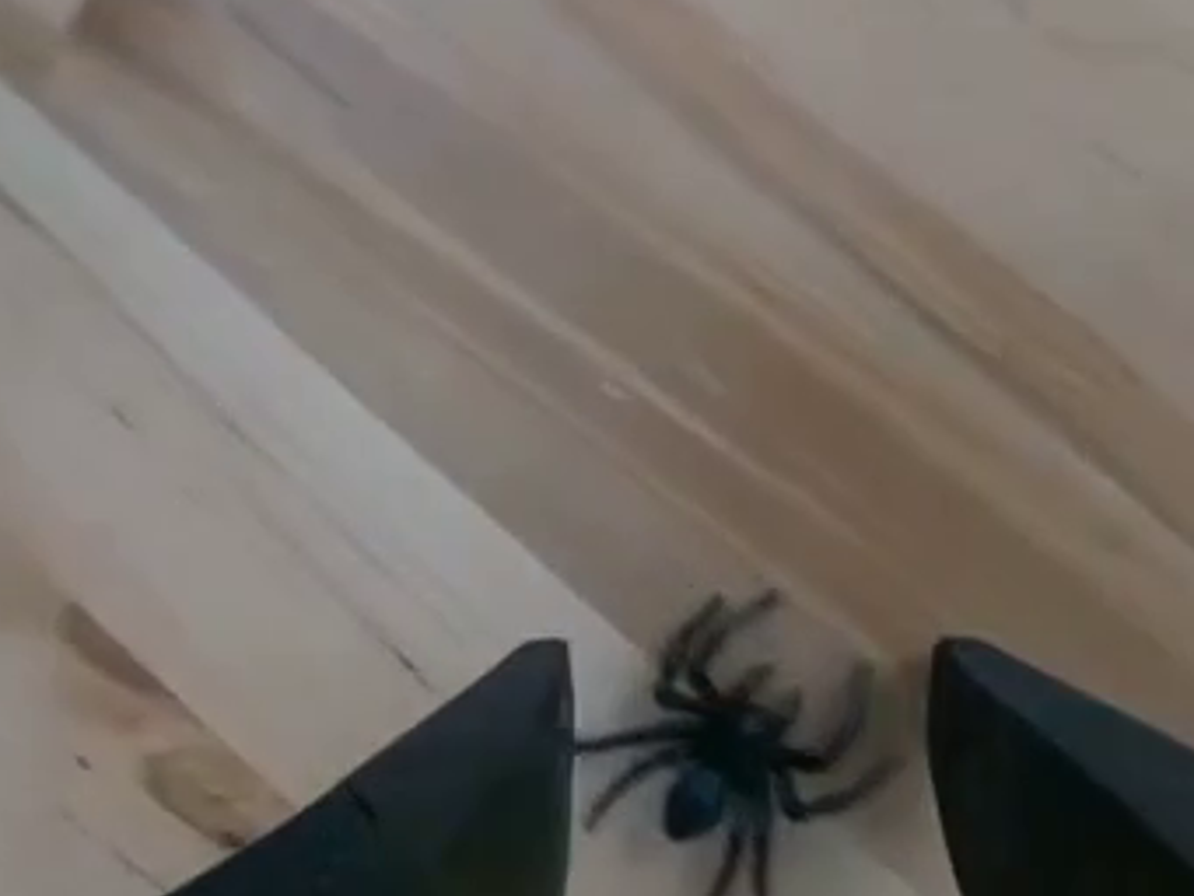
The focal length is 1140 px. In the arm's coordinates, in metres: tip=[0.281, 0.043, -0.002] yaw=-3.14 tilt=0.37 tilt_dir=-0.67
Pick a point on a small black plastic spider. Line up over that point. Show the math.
Small black plastic spider: pixel (723, 750)
Spot straight below the gripper: (784, 660)
Gap right in the picture ~ -0.007 m
Gap up in the picture ~ -0.011 m
Picture right, in the arm's axes = (cos(yaw), sin(yaw)) = (cos(-3.14), sin(-3.14)) = (-1.000, -0.002)
Picture up, in the arm's axes = (-sin(yaw), cos(yaw)) = (0.002, -1.000)
Move = gap right * picture right + gap up * picture up = -0.007 * (-1.000, -0.002) + (-0.011) * (0.002, -1.000) = (0.007, 0.011) m
Goal = tip + move = (0.281, 0.043) + (0.007, 0.011) = (0.288, 0.054) m
Distance to move = sqrt(0.007**2 + 0.011**2) = 0.013 m
Lined up to begin with (within 0.02 m)? 0.013 < 0.02, so yes
